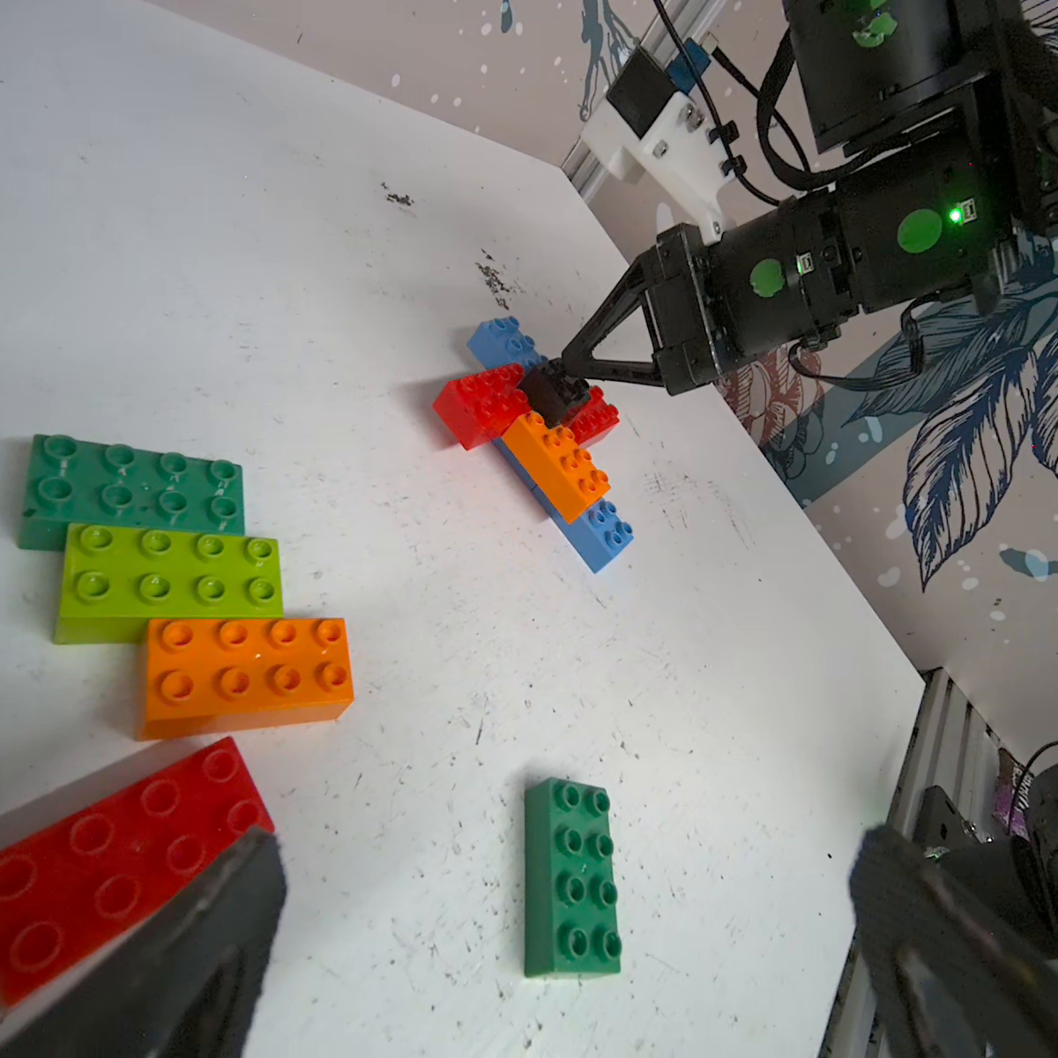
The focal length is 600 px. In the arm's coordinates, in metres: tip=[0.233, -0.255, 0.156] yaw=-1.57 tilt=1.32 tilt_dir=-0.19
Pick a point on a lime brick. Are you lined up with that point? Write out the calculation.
Lime brick: at (137, 575)
Where the gripper would land if it went straight down: (277, 995)
Gap right in the image ≈ -0.085 m
Gap up in the image ≈ 0.095 m
Image right, in the arm's axes = (cos(yaw), sin(yaw)) = (cos(-1.57), sin(-1.57)) = (0.001, -1.000)
Image up, in the arm's axes = (-sin(yaw), cos(yaw)) = (1.000, 0.001)
Move = gap right · image right + gap up · image up = -0.085 · (0.001, -1.000) + 0.095 · (1.000, 0.001) = (0.095, 0.085) m
Goal = tip + move = (0.233, -0.255) + (0.095, 0.085) = (0.328, -0.170) m
Distance to move = √(0.095² + 0.085²) = 0.127 m
Lined up (within 0.02 m)? 0.127 ≥ 0.02, so no
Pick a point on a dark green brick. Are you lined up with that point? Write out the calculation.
Dark green brick: at (572, 945)
Where the gripper would land if it went straight down: (277, 995)
Gap right in the image ≈ 0.097 m
Gap up in the image ≈ 0.021 m
Image right, in the arm's axes = (cos(yaw), sin(yaw)) = (cos(-1.57), sin(-1.57)) = (0.001, -1.000)
Image up, in the arm's axes = (-sin(yaw), cos(yaw)) = (1.000, 0.001)
Move = gap right · image right + gap up · image up = 0.097 · (0.001, -1.000) + 0.021 · (1.000, 0.001) = (0.021, -0.097) m
Goal = tip + move = (0.233, -0.255) + (0.021, -0.097) = (0.254, -0.352) m
Distance to move = √(0.021² + (-0.097)²) = 0.099 m
Lined up (within 0.02 m)? 0.099 ≥ 0.02, so no
